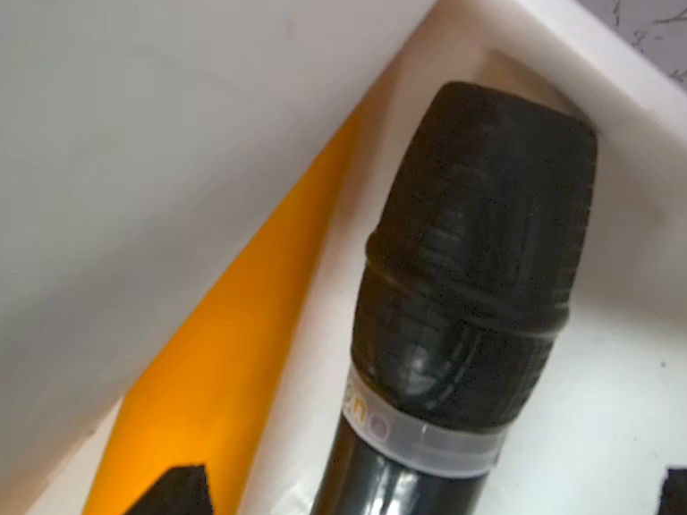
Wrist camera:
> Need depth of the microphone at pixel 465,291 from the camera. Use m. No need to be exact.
roughly 0.11 m
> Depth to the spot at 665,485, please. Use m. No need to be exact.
roughly 0.09 m
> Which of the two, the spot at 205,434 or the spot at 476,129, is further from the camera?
the spot at 205,434
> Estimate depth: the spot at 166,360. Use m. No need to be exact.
roughly 0.14 m
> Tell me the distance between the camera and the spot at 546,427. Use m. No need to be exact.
roughly 0.16 m
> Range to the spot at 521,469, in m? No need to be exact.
roughly 0.16 m
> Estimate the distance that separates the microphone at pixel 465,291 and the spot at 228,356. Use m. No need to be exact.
roughly 0.06 m
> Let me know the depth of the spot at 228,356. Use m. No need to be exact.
roughly 0.14 m
